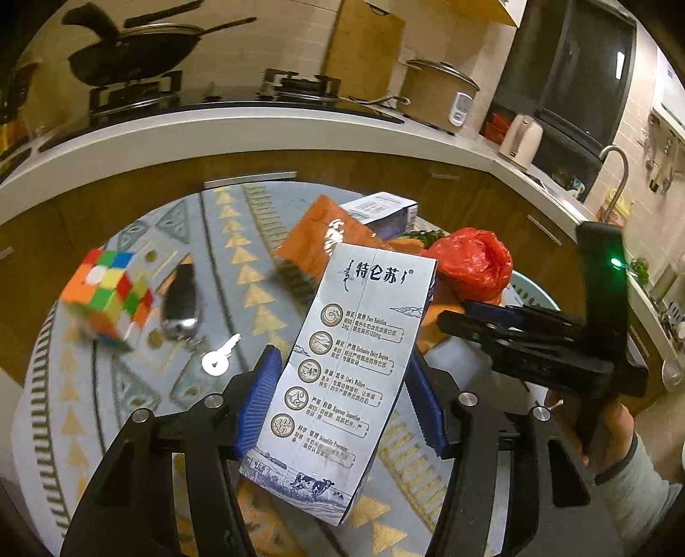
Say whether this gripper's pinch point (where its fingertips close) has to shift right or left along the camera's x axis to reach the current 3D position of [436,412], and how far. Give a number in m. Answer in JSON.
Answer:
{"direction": "right", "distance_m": 0.030}

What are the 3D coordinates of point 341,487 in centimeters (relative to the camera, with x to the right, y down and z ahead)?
(0.0, 7.4, 7.5)

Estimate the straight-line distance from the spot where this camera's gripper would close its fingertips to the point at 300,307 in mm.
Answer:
104

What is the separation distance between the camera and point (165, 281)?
208 mm

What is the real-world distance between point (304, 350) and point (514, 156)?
1.181 m

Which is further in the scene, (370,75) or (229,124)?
(370,75)

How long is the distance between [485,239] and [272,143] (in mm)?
299

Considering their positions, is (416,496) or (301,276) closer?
(416,496)

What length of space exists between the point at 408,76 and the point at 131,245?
3.064ft

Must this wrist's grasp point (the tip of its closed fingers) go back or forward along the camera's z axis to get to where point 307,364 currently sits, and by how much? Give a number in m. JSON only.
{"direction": "back", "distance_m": 0.026}

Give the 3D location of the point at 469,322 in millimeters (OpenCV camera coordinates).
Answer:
(96, 29, 181)

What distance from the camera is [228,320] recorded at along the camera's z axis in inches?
7.94

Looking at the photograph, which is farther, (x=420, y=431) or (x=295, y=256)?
(x=295, y=256)

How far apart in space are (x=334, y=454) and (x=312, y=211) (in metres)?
0.193

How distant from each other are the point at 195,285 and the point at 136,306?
5.7 centimetres

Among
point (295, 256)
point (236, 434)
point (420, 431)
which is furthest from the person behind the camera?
point (295, 256)

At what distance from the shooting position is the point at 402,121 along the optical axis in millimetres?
515

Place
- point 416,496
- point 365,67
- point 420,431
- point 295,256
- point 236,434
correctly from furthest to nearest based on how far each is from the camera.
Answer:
point 365,67, point 295,256, point 420,431, point 416,496, point 236,434

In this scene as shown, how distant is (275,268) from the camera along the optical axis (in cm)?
25.1

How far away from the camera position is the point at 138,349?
16.0 cm

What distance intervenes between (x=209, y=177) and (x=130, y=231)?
134 mm

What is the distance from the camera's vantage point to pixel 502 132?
101.0cm

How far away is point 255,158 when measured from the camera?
334 mm

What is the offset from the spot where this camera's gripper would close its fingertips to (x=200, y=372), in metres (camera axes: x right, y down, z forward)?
(-0.104, 0.030, 0.035)

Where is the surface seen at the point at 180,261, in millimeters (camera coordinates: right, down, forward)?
(-163, -23, 228)

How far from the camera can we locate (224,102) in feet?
0.995

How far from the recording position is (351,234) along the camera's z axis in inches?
8.57
